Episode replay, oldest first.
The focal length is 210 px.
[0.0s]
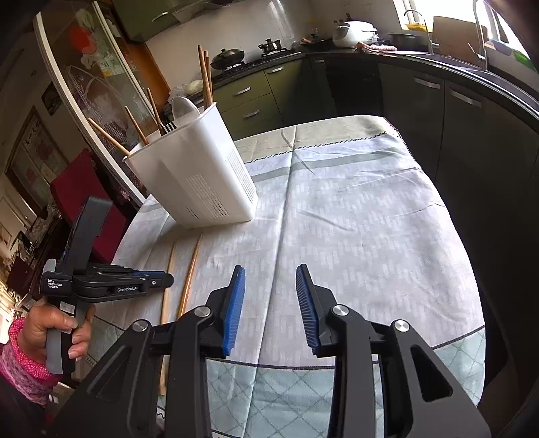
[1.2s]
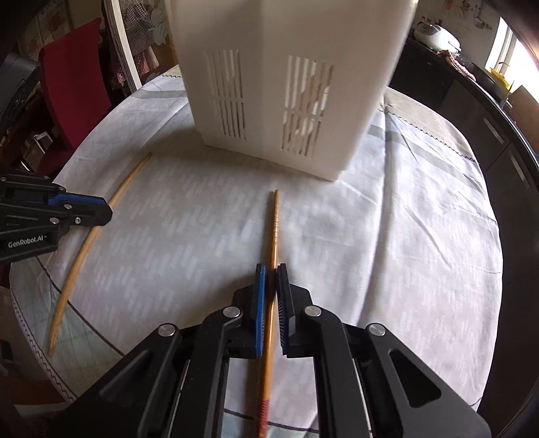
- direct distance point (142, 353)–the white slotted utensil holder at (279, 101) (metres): 0.143
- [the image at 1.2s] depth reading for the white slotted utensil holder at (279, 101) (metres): 0.111
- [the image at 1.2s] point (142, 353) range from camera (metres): 0.052
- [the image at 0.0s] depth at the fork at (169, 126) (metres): 0.240
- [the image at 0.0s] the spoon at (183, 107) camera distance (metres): 0.171
